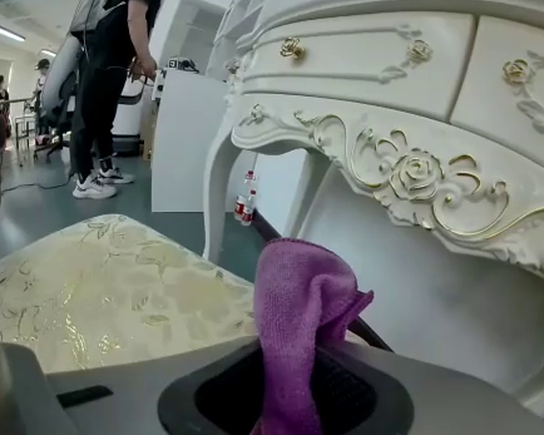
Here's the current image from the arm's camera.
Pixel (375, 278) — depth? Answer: roughly 54.9cm
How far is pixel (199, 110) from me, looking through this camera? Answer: roughly 89.2cm
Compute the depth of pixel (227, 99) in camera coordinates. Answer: roughly 43.9cm
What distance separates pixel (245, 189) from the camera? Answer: roughly 118.8cm
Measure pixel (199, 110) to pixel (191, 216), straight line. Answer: roughly 58.6cm
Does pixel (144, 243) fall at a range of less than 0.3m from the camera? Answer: yep
